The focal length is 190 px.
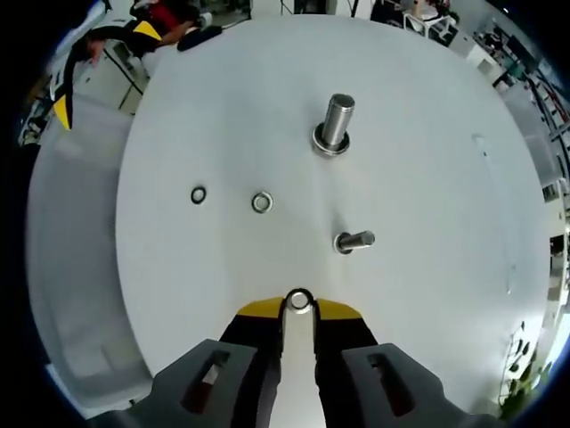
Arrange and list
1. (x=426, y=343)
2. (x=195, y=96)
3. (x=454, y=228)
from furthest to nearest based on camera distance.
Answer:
(x=195, y=96)
(x=454, y=228)
(x=426, y=343)

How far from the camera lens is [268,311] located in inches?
3.44

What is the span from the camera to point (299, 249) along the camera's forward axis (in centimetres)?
16.3

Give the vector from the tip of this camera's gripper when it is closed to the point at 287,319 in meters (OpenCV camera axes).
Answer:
(-0.008, 0.028, 0.025)

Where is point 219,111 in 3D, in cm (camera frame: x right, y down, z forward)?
(-8.9, -13.1, 19.4)

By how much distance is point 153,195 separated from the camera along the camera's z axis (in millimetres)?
174

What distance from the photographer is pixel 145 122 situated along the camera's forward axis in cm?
19.9

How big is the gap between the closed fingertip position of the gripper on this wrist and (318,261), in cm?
4.7

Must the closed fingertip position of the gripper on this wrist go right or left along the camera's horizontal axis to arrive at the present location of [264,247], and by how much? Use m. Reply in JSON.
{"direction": "left", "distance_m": 0.028}

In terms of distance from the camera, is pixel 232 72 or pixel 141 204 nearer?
pixel 141 204

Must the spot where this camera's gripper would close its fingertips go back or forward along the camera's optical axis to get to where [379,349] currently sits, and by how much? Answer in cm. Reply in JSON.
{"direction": "back", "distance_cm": 6.9}

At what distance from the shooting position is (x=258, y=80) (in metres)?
0.204

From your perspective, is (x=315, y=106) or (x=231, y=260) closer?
(x=231, y=260)

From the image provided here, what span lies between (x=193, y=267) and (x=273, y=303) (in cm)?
10.5

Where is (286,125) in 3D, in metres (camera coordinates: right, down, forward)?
(-0.006, -0.100, 0.187)

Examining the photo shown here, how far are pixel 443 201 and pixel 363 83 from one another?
0.191 meters

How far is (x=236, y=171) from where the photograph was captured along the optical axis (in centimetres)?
17.7

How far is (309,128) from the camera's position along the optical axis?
186mm

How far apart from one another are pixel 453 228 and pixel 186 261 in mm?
298

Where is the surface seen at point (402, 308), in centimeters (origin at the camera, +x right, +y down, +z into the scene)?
(11.0, 9.1, 15.0)

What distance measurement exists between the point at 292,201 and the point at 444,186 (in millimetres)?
189

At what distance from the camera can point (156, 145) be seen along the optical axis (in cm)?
18.8

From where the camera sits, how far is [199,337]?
0.146 metres

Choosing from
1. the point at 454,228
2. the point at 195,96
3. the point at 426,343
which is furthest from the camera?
the point at 195,96

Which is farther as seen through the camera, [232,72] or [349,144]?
[232,72]

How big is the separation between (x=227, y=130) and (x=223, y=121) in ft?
0.056

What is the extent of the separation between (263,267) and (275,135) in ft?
0.434
